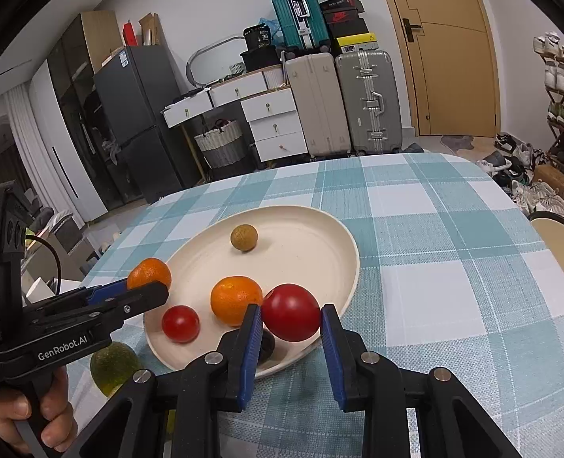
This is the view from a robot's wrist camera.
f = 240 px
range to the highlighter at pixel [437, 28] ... can't see any highlighter
distance the red tomato at pixel [291, 312] to the spot at [275, 432] ... 8.5 centimeters
